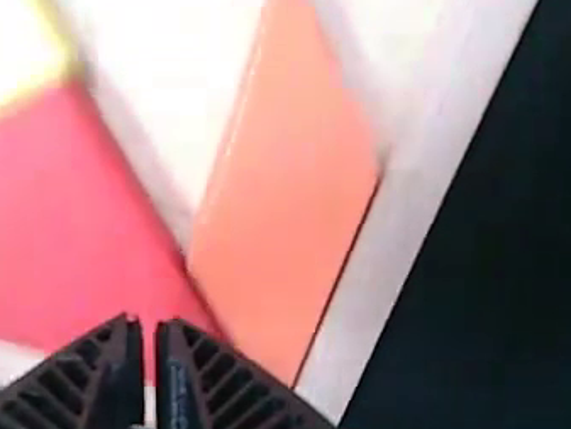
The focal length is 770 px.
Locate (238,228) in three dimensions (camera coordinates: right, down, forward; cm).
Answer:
(-0.8, 0.2, 13.0)

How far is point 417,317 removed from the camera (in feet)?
0.474

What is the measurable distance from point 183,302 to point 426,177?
4.6cm

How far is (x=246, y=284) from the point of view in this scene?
13.4 cm

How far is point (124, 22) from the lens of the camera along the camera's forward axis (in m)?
0.120

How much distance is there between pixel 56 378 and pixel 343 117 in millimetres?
60

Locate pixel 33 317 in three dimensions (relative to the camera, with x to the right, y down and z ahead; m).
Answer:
(-0.045, 0.018, 0.133)

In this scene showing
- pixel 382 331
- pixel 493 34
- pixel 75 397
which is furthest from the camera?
pixel 382 331

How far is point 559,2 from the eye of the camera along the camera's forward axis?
0.125 m

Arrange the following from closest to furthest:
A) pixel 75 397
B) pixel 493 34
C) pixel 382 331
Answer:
1. pixel 75 397
2. pixel 493 34
3. pixel 382 331

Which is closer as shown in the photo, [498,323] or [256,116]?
[256,116]

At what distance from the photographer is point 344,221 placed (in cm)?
13.1

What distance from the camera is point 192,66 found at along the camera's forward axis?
12.3 centimetres

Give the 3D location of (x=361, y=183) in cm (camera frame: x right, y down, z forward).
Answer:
(1.2, -0.5, 12.9)

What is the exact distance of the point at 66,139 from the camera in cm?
12.0

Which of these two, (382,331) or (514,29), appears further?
(382,331)

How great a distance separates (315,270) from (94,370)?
43 mm

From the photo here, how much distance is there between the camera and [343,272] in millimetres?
137

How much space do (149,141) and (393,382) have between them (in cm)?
6.6

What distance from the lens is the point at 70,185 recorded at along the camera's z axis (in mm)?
123

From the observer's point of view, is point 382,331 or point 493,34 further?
point 382,331

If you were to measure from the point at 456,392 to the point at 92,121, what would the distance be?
0.280 feet
